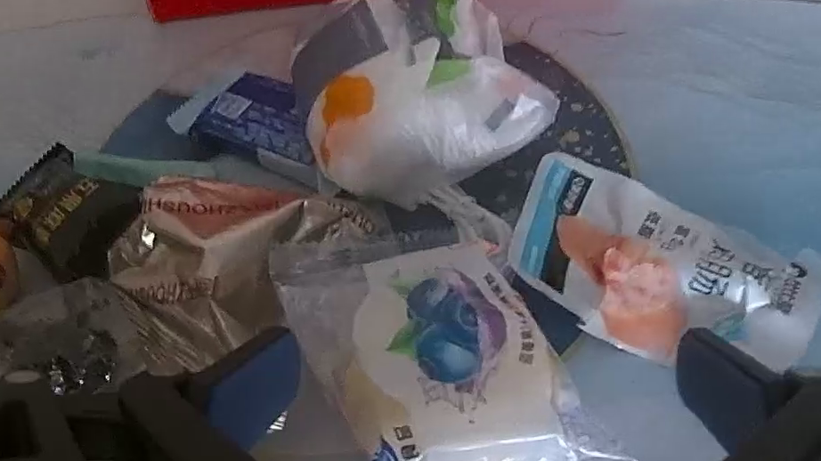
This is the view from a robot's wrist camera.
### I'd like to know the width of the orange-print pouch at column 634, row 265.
roughly 48 mm

